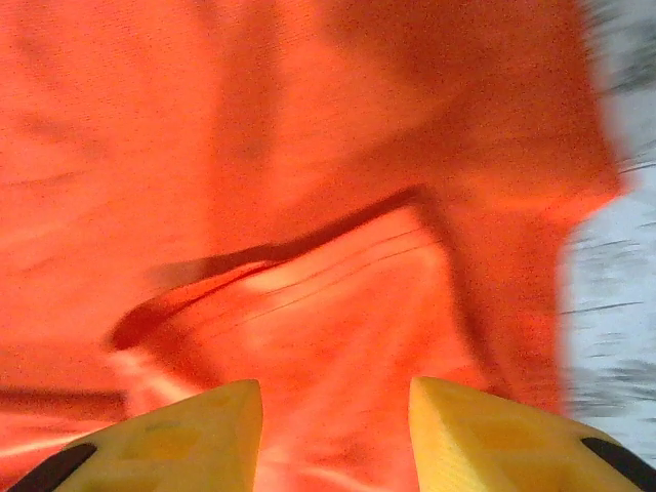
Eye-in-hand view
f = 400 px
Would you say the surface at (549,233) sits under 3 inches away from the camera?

no

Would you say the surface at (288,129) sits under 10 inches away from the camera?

yes

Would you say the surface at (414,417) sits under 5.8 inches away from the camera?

yes

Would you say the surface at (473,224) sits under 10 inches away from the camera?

yes

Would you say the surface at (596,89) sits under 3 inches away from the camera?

no

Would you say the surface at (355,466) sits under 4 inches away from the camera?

no

